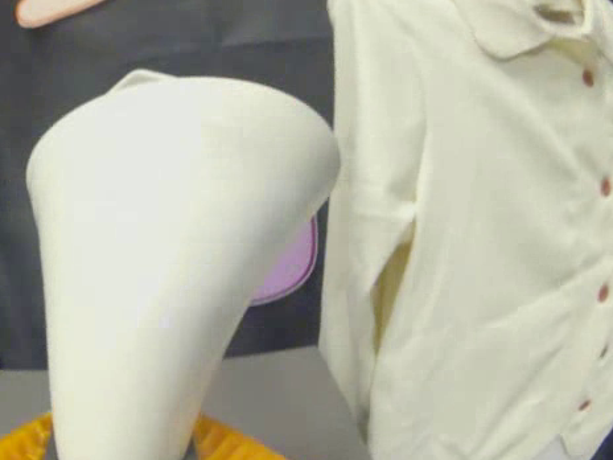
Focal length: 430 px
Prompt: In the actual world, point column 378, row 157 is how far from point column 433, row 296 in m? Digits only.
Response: 0.129

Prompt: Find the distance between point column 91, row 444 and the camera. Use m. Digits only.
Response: 0.084

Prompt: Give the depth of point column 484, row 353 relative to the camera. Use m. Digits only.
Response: 0.328

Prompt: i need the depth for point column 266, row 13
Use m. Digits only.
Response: 0.559

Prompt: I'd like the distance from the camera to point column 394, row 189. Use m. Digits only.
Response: 0.333

